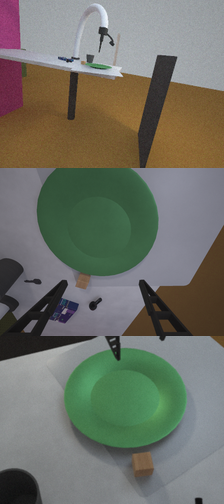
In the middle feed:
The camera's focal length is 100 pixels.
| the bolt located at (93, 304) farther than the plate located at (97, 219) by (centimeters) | 14.2 |
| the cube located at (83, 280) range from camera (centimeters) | 25.3 |
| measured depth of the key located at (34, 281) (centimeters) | 29.3 |
